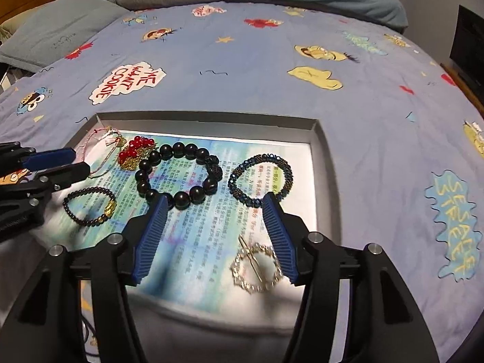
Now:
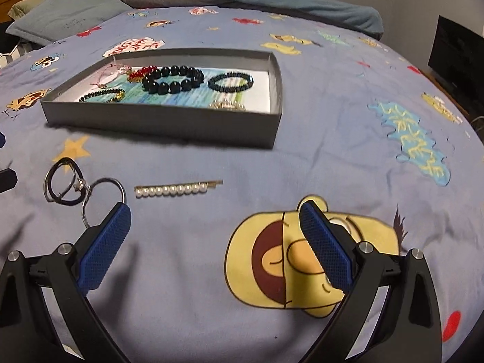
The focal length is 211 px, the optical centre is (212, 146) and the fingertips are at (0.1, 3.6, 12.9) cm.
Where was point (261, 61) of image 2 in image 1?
[300, 130]
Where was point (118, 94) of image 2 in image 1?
[107, 200]
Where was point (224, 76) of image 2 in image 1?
[250, 163]
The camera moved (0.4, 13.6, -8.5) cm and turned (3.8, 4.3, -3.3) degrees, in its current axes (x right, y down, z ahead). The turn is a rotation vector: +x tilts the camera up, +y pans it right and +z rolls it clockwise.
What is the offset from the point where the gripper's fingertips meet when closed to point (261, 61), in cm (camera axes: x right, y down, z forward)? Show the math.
Match in image 1: (300, 130)
Lens distortion: too large to triangulate
Estimated depth ≈ 30.5 cm
Right of the camera ≈ 7.6 cm
Down from the camera ≈ -13.4 cm
Offset = (right, down, depth) - fingertips = (7.6, -13.4, 30.5) - (0.1, 3.6, 12.9) = (7.5, -17.0, 17.6) cm
Would the fingertips close on that exact spot? no
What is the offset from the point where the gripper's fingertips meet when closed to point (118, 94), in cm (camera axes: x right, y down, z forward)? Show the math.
Match in image 1: (107, 200)
Lens distortion: too large to triangulate
Estimated depth ≈ 27.5 cm
Right of the camera ≈ -13.6 cm
Down from the camera ≈ -7.5 cm
Offset = (right, down, depth) - fingertips = (-13.6, -7.5, 27.5) - (0.1, 3.6, 12.9) = (-13.7, -11.1, 14.6) cm
Would the fingertips close on that exact spot? no
